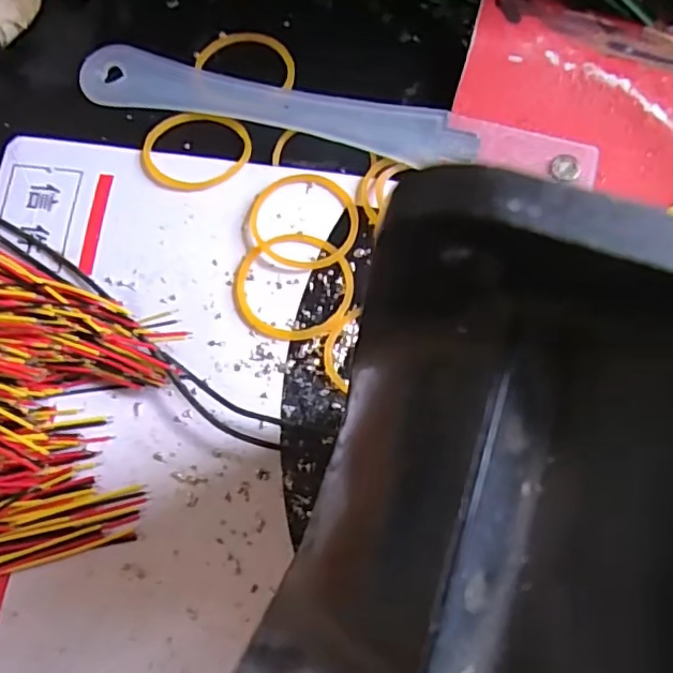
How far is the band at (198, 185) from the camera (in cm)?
17.7
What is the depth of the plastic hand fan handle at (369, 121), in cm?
18.0
